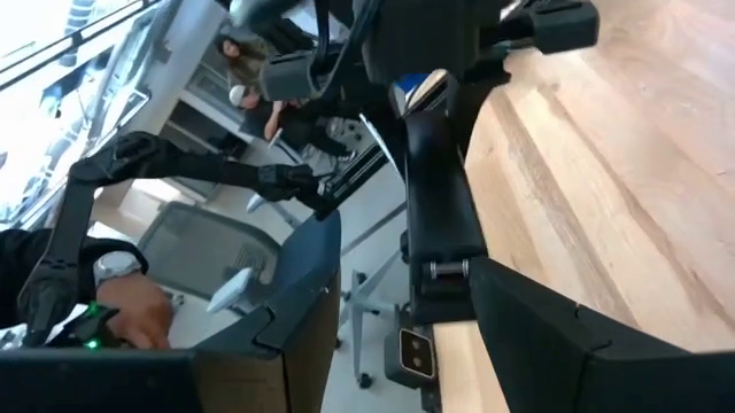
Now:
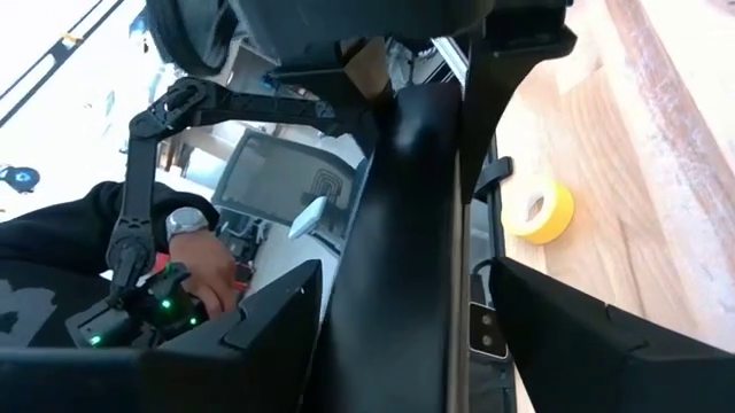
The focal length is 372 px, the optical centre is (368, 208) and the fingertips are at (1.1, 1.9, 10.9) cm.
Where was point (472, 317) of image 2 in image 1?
[403, 342]
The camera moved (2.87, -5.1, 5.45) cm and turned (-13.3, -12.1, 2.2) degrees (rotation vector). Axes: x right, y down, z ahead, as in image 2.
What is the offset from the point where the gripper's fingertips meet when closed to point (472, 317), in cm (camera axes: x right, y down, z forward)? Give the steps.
Same point in image 1: (403, 342)
Lens distortion: small
With the camera's turn undone = (403, 342) rotated by (13.3, 12.1, -2.2) degrees = (485, 251)
Shift in y = 251 - 317 = -66 px
Pixels from centre = 251 - 208 = 43 px
Depth = (focal length × move down - pixels from centre × move ahead) / shift = (372 × (-5.1) - 43 × 5.45) / (-66) = (-1897.2 - 234.35) / (-66) = -2131.55 / (-66) = 32.3 cm
Right of the camera = (x - centre x) × depth / focal length = (472 - 368) × 32.3 / 372 = 9.0 cm
Down from the camera = (y - centre y) × depth / focal length = (317 - 208) × 32.3 / 372 = 9.5 cm
From the fingertips = (right, down, depth) - fingertips = (9.0, 9.5, 32.3) - (1.1, 1.9, 10.9) = (7.9, 7.6, 21.4) cm
Between the fingers? no
